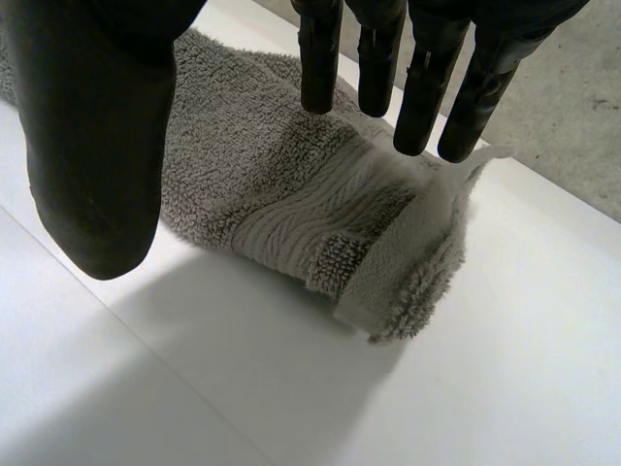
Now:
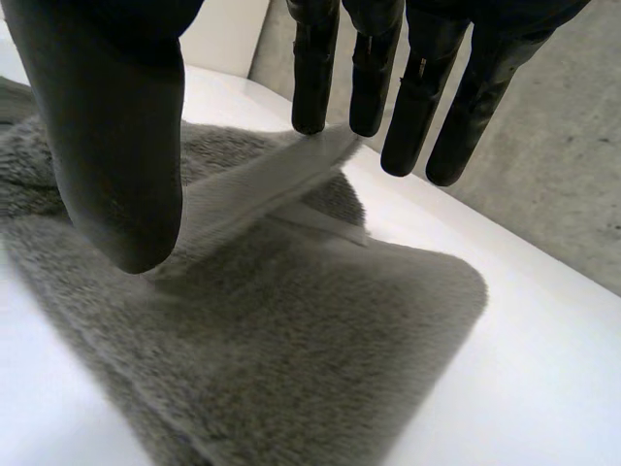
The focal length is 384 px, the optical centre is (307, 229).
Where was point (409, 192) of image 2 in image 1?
[252, 22]
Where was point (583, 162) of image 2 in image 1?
out of view
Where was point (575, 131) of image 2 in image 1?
out of view
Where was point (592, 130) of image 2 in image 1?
out of view
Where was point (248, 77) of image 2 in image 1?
out of view
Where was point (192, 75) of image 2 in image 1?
out of view
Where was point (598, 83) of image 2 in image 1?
out of view
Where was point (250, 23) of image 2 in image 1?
out of view
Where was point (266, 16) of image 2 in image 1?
out of view
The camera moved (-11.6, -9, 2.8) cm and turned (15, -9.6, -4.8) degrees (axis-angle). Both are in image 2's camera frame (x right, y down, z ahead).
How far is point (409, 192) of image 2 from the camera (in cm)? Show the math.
Match in image 1: (252, 22)
Lens distortion: small
Corrected for the turn = (252, 22) rotated by (-15, 9.6, 4.8) degrees = (331, 138)
Disparity in x = 331 - 409 = -78 px
Pixels from centre = 331 - 307 = 24 px
Depth = (focal length * move right - pixels from centre * move ahead) / disparity = (384 * (-11.6) - 24 * 2.8) / (-78) = (-4454.4 - 67.2) / (-78) = -4521.6 / (-78) = 58.0 cm
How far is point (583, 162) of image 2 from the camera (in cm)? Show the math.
Match in image 1: out of view, so can't triangulate
Depth: about 52.1 cm
